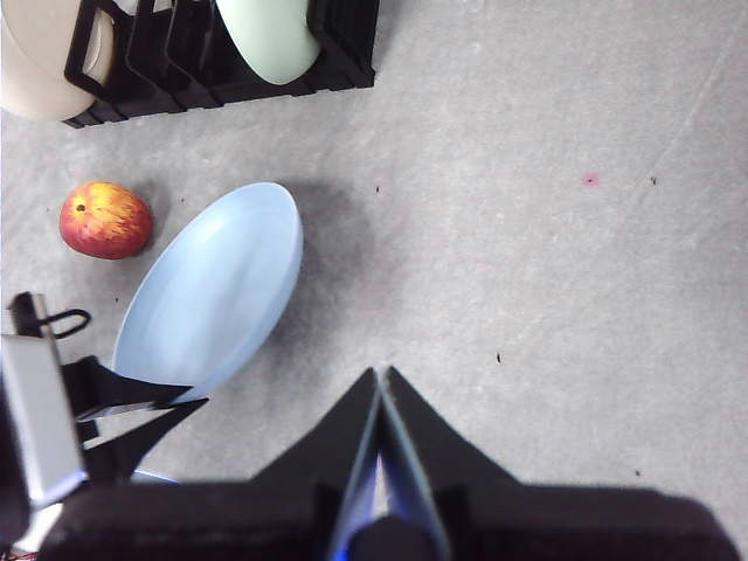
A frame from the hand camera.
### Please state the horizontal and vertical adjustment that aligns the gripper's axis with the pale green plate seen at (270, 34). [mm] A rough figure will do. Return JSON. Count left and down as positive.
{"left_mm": 74, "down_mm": -97}

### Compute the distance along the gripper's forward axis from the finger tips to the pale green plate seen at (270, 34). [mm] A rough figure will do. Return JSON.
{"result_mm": 270}

